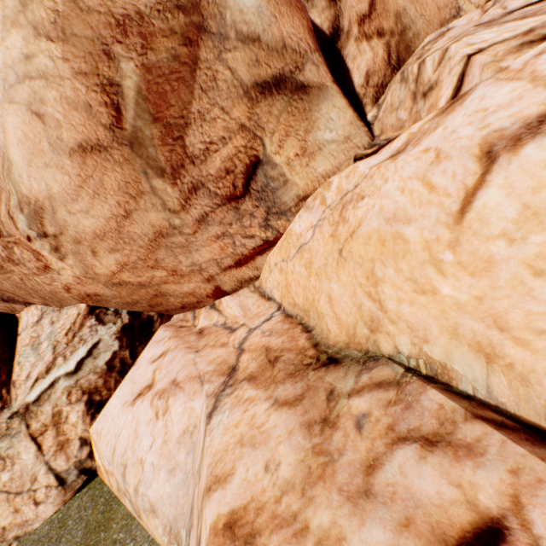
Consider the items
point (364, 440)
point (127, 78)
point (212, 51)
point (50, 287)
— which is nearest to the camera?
point (364, 440)

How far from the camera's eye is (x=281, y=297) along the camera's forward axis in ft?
20.1

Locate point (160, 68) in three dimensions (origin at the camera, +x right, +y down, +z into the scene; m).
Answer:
(-2.15, -3.92, 5.23)

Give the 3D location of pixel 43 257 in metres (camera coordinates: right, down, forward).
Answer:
(-5.01, -0.35, 5.97)

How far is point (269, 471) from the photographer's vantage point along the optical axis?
2.72 meters

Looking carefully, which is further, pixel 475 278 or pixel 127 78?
pixel 127 78

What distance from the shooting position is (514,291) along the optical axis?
8.21ft

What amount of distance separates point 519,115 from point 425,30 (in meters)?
7.59

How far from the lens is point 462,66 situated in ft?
13.4

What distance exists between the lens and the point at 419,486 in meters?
1.95

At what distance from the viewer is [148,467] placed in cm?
484

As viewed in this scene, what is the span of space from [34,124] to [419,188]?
618 centimetres

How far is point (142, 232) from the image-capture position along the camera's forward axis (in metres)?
5.76

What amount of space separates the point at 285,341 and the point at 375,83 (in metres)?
7.70

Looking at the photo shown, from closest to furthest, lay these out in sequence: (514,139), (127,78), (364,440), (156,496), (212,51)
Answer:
(364,440) → (514,139) → (156,496) → (127,78) → (212,51)

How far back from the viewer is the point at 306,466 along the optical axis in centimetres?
257

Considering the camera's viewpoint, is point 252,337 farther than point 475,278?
Yes

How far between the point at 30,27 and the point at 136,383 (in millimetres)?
6941

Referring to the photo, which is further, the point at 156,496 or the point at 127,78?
the point at 127,78

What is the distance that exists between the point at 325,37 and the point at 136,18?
4.54 meters

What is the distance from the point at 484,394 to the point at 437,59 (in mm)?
5417

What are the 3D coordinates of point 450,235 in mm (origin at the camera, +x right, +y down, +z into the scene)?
(1950, -416, 2992)

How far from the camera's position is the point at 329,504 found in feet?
7.12
